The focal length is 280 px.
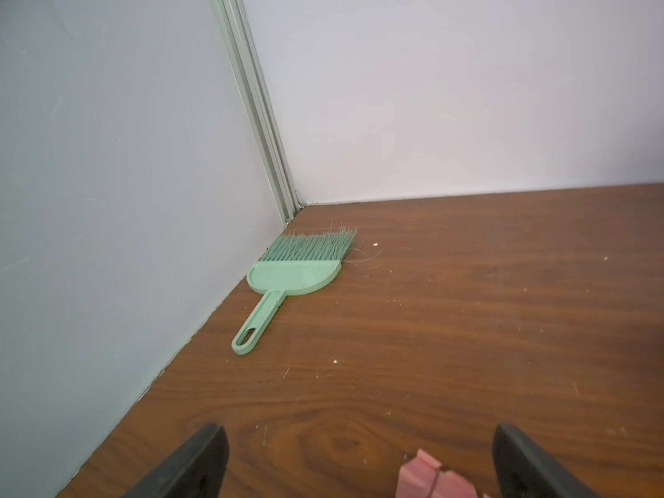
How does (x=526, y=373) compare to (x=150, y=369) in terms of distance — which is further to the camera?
(x=150, y=369)

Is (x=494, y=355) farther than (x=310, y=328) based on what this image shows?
No

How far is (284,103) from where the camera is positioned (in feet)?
1.60

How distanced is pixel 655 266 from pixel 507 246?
0.12 m

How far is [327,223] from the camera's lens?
0.45 meters

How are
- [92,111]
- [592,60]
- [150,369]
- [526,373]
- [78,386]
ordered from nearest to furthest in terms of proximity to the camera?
[526,373], [78,386], [92,111], [150,369], [592,60]

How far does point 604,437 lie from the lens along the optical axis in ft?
0.47

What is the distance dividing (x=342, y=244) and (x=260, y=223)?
153 mm

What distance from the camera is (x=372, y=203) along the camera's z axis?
0.48 meters

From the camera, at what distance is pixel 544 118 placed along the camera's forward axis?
378 mm

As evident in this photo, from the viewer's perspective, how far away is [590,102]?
13.86 inches

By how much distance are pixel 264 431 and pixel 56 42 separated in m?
0.32

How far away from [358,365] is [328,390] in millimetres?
30

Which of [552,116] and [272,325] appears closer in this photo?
[272,325]

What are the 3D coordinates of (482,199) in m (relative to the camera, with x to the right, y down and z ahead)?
(0.225, -0.068, 0.403)

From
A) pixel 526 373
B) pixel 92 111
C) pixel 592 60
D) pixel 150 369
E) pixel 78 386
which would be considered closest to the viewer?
pixel 526 373

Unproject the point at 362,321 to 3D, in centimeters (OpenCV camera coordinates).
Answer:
(3.0, 6.7, 26.5)

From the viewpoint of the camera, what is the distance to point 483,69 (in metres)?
0.38

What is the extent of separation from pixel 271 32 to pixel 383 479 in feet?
1.72

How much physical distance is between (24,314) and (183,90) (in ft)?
0.85

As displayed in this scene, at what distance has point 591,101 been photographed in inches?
13.84

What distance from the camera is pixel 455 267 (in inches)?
11.62

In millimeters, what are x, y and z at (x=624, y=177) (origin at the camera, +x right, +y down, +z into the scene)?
(419, -96, 371)
